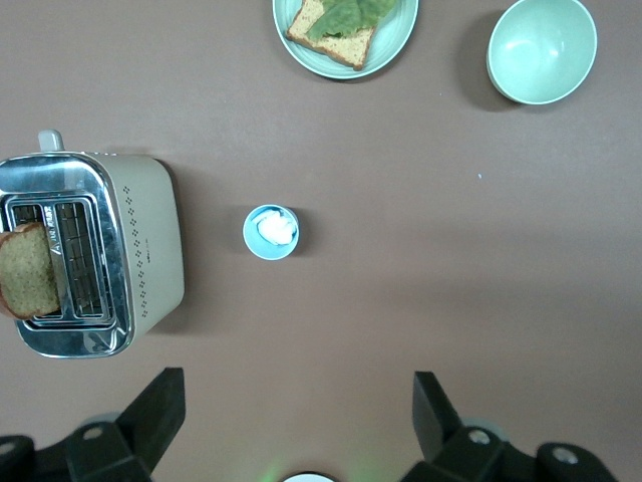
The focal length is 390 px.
The z-distance from the camera to pixel x=5, y=243 is 41.5 centimeters.
The z-distance from the camera to pixel x=259, y=48 is 56.1 centimeters.
The z-distance from the camera to pixel x=188, y=289 is 64.3 centimeters.
The z-distance from the camera to pixel x=605, y=143 is 55.8 centimeters.
The z-distance from the camera to pixel x=433, y=37 is 54.4 centimeters.
